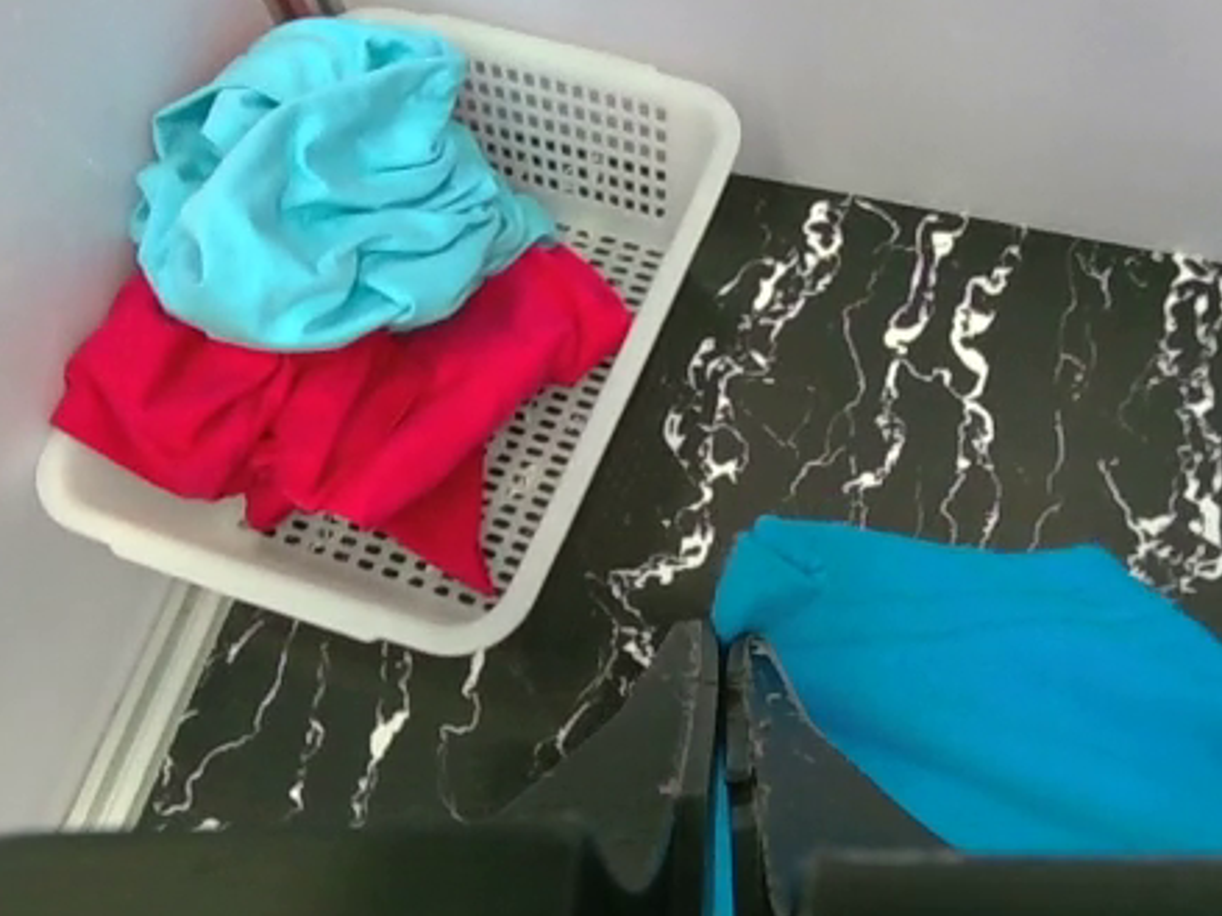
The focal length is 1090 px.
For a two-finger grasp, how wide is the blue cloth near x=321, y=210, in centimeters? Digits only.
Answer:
18.4
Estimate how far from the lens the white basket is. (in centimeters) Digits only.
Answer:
64.3
